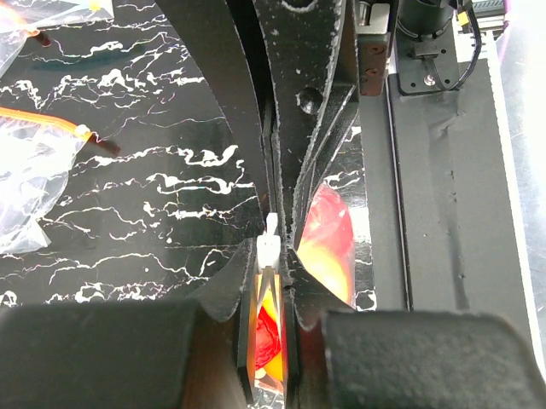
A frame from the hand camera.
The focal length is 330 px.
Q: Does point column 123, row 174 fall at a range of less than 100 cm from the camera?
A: Yes
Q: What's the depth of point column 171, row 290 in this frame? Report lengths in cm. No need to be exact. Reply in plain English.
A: Looks like 43 cm.
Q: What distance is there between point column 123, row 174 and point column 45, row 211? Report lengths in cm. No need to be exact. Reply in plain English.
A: Roughly 11 cm in a straight line.
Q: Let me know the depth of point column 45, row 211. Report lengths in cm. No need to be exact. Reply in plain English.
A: Point column 45, row 211 sits about 43 cm away.
